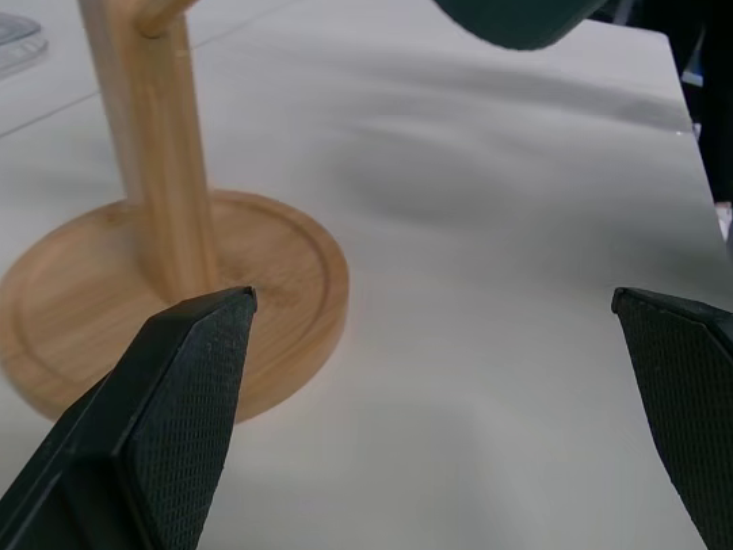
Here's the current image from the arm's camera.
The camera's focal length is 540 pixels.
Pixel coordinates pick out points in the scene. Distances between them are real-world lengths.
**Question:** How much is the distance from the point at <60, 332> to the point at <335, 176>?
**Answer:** 6.4 inches

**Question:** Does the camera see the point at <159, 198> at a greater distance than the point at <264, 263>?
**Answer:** No

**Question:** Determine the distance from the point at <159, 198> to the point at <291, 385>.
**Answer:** 2.8 inches

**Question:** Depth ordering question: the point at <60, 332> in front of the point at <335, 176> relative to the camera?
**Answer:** Yes

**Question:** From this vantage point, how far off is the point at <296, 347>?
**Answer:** 6.9 inches

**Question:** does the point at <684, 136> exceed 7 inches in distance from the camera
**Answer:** Yes

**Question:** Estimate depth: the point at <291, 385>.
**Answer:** 6.7 inches

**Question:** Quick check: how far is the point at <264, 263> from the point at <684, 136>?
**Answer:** 13.8 inches

